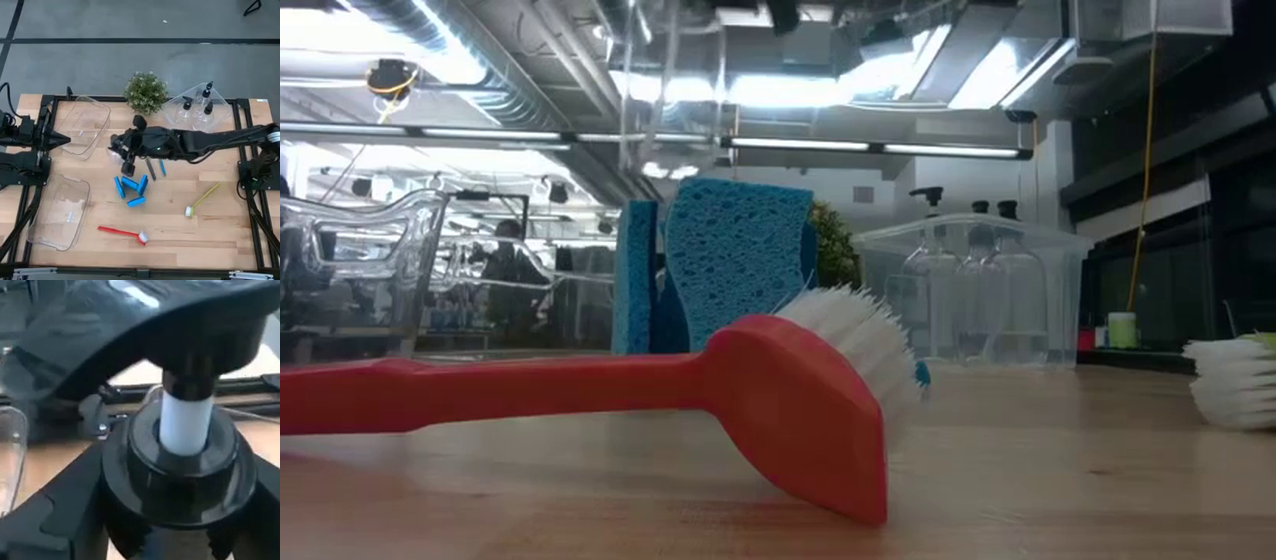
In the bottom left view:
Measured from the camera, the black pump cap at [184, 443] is 3.1 in away.
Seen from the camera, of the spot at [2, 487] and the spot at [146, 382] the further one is the spot at [146, 382].
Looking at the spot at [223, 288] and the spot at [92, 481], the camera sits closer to the spot at [223, 288].
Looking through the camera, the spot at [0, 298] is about 83.0 in away.
